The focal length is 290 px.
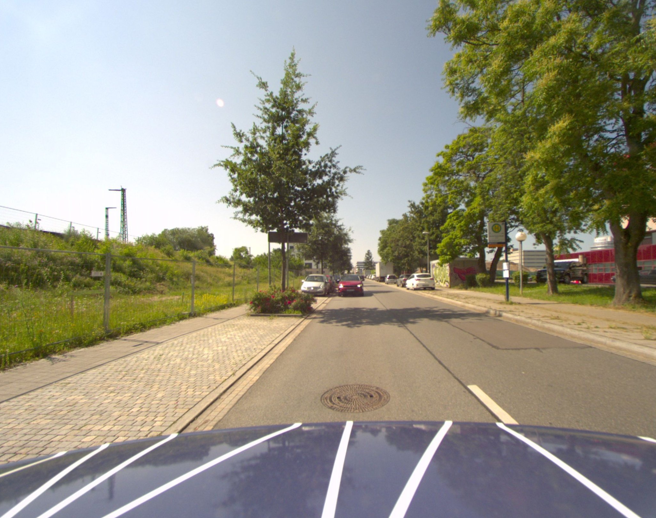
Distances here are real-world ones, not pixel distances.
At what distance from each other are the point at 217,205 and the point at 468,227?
17.9 meters

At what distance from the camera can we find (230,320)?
35.1 ft

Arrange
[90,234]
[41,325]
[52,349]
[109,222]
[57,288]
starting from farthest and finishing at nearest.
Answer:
[109,222], [90,234], [57,288], [41,325], [52,349]

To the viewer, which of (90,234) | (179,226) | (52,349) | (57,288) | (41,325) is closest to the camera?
(52,349)

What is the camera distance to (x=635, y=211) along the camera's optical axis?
7.54m

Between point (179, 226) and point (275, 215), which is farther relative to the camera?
point (179, 226)

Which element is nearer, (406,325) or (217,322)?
(406,325)

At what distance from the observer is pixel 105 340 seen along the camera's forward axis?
7063 millimetres

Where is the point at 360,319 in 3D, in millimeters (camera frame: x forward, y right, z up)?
(10480, 1219, -2229)

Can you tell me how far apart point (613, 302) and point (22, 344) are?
1672cm

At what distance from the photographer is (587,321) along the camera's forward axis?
7918 mm

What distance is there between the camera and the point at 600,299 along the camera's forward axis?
36.9 ft

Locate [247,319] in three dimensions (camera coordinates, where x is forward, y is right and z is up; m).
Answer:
(10.79, -2.86, -2.22)

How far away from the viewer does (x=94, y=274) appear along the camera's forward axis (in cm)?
2008

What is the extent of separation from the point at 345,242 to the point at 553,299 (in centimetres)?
1637

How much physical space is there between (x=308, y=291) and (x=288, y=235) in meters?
8.53

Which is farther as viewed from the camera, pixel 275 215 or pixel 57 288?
pixel 57 288

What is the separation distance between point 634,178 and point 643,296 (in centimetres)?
658

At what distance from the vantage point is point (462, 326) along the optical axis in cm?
823

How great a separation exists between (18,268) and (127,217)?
46.0m

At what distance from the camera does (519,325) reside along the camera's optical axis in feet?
25.8

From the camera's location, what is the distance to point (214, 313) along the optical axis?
479 inches

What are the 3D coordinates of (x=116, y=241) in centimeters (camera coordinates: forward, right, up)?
(3602, -2419, 190)
